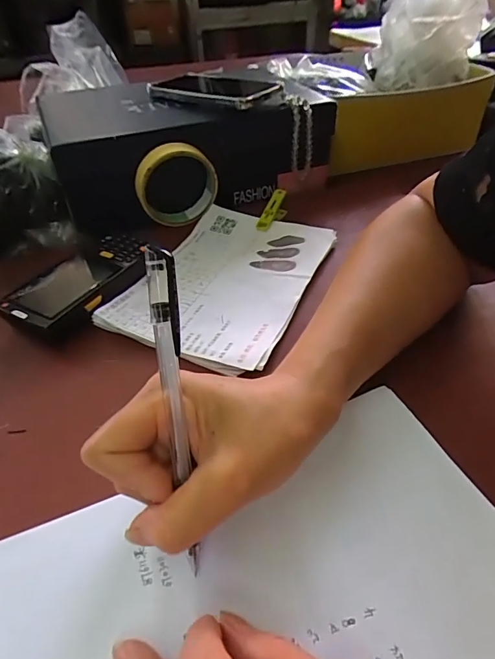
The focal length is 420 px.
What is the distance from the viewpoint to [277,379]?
0.791ft

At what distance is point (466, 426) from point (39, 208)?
0.440 meters

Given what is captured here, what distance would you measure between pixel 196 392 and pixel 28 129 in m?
0.555

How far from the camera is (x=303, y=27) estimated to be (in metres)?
2.043

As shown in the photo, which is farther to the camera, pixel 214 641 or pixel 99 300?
pixel 99 300

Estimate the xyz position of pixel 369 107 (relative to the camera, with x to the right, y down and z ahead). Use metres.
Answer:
(0.150, -0.272, 0.514)

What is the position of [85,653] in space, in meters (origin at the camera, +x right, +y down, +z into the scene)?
(-0.075, 0.150, 0.194)

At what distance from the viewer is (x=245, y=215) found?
1.542 feet

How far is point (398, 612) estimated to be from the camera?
199mm

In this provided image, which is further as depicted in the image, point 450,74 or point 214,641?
point 450,74

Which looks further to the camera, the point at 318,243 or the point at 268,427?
the point at 318,243

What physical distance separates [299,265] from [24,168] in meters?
0.298

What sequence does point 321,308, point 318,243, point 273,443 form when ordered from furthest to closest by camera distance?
1. point 318,243
2. point 321,308
3. point 273,443

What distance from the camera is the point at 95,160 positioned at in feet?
1.421

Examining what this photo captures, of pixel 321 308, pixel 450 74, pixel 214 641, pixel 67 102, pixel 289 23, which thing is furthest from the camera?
pixel 289 23

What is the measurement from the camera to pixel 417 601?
0.200 m

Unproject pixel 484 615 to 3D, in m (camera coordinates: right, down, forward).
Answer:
(0.107, 0.130, 0.190)

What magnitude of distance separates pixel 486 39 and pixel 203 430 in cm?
99.5

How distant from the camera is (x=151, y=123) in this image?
20.16 inches

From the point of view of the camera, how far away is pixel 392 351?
0.293 metres

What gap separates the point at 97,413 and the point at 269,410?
0.150 meters

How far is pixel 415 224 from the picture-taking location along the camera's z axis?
31.3cm

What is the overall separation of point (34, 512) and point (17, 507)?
11 mm
